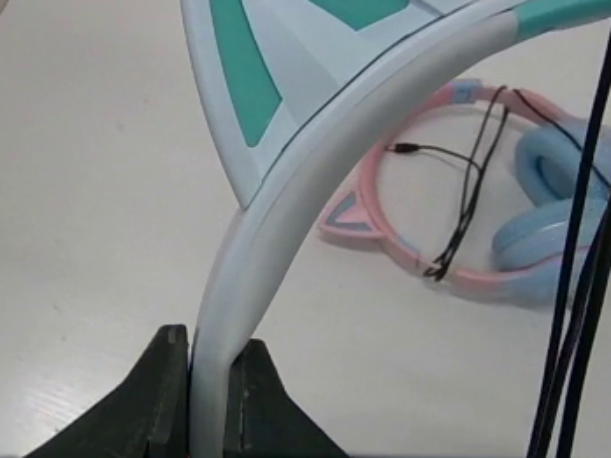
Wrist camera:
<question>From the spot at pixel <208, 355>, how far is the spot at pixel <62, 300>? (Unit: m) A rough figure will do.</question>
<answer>0.42 metres</answer>
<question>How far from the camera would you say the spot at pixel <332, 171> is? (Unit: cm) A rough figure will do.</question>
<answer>12 centimetres</answer>
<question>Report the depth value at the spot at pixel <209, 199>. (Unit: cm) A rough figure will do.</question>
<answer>56 centimetres</answer>
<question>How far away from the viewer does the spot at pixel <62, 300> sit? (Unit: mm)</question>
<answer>511 millimetres</answer>
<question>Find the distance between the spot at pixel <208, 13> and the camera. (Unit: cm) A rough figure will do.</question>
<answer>12 centimetres</answer>
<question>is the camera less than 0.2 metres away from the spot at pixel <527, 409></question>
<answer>no</answer>
